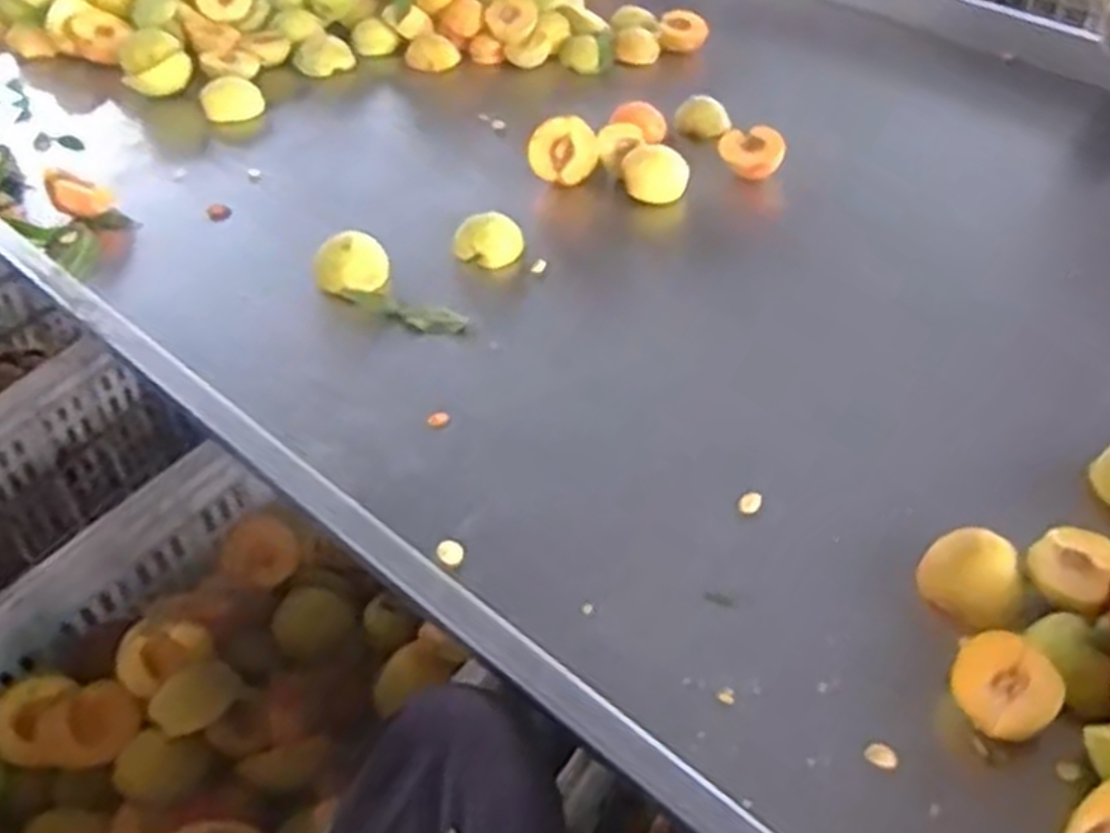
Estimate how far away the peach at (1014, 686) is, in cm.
59.2
